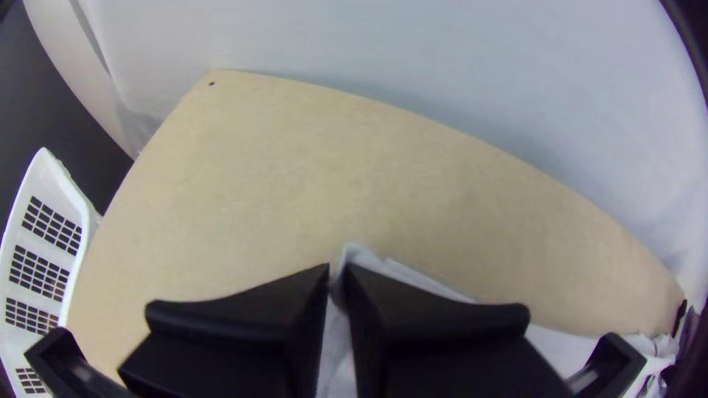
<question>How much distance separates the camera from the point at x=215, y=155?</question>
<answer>That's 19.9 cm.</answer>
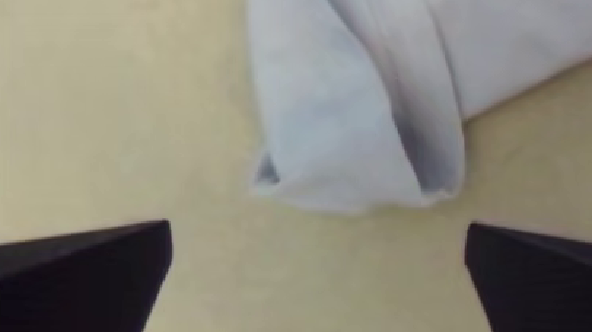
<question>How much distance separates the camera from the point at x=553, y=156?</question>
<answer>That's 17.6 cm.</answer>
